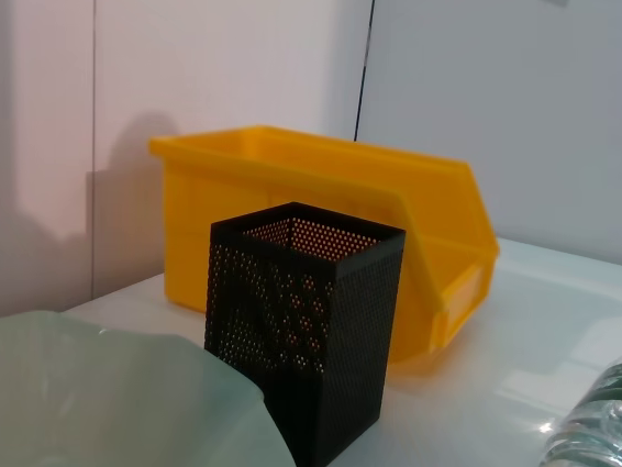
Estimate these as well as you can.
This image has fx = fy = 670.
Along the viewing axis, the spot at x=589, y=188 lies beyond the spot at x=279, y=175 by 30.5 centimeters.
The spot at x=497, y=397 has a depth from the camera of 41.6 centimeters.
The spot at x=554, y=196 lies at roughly 73.2 centimeters from the camera.
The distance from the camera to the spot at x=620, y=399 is 30.3 centimeters.
